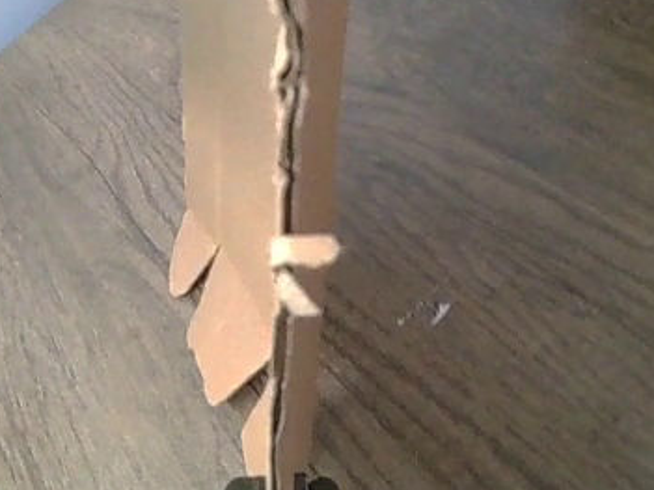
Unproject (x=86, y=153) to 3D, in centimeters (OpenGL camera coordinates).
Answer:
(-16.4, 6.2, -48.4)

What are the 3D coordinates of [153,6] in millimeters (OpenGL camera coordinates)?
(-137, 188, -565)

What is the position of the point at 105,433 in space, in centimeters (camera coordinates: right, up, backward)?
(-10.7, -9.1, -34.2)

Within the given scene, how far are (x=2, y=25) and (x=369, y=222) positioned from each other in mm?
498

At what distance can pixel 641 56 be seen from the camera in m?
0.352

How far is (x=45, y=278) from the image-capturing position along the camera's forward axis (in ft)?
1.400

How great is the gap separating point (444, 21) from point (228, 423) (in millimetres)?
255

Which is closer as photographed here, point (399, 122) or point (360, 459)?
point (360, 459)

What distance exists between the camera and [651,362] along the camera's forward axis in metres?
0.269

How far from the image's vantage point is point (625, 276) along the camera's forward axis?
0.958 ft

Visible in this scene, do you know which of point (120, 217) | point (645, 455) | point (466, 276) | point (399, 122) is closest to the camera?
point (645, 455)

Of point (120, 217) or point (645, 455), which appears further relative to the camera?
point (120, 217)

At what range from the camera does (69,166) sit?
48.2 centimetres

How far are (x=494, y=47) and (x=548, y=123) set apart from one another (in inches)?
2.62

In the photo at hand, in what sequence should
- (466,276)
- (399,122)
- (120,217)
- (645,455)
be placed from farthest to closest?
(120,217) > (399,122) > (466,276) > (645,455)

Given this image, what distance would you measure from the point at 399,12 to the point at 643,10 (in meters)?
0.135

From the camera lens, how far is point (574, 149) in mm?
335

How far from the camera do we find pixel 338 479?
28.6 cm

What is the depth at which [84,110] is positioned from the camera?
1.690 ft

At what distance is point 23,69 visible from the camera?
0.590 meters

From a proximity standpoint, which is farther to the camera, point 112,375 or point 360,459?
point 112,375

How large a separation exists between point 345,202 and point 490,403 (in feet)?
0.431

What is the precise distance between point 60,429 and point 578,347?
0.807 feet
